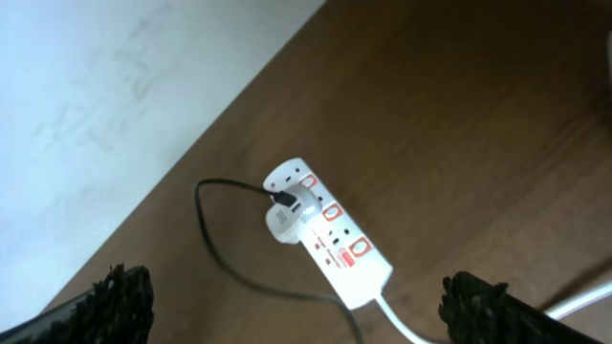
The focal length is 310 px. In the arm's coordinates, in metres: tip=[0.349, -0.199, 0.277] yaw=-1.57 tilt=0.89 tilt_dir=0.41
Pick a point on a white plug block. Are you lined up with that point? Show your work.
White plug block: at (356, 268)
Spot straight below the gripper: (421, 289)
Offset right in the image ≈ -0.064 m
Offset up in the image ≈ 0.022 m
Image right, in the arm's axes = (cos(yaw), sin(yaw)) = (cos(-1.57), sin(-1.57)) = (0.001, -1.000)
Image up, in the arm's axes = (-sin(yaw), cos(yaw)) = (1.000, 0.001)
Move = offset right × image right + offset up × image up = -0.064 × (0.001, -1.000) + 0.022 × (1.000, 0.001) = (0.022, 0.064) m
Goal = tip + move = (0.349, -0.199) + (0.022, 0.064) = (0.371, -0.135) m
Length of the move = √(0.022² + 0.064²) = 0.068 m
Lined up (within 0.02 m)? 0.068 ≥ 0.02, so no
